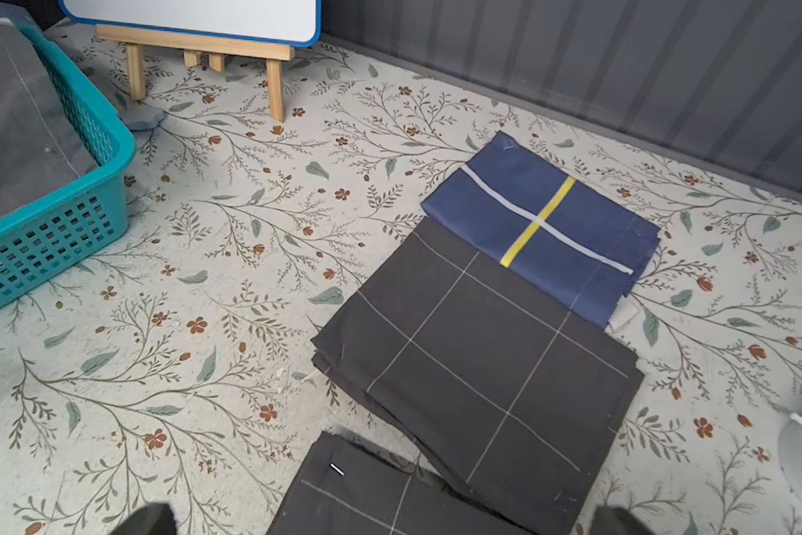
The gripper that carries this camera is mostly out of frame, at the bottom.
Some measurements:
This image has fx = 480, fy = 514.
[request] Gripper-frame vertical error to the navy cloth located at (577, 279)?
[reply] Down 13.4 centimetres.
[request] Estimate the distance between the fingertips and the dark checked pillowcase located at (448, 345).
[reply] 32.9 centimetres.
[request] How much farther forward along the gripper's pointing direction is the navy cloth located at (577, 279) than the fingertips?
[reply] 34.2 centimetres.
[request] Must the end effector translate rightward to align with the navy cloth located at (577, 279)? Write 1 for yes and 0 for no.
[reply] 1
